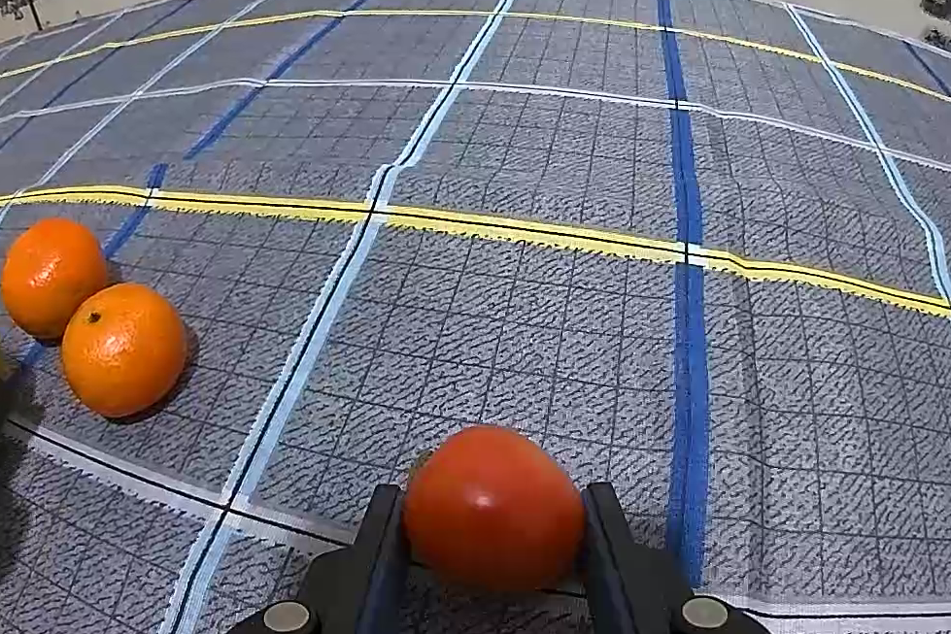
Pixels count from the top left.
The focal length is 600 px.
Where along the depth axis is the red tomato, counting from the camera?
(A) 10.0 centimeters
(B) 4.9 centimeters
A
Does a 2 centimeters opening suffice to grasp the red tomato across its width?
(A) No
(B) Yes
A
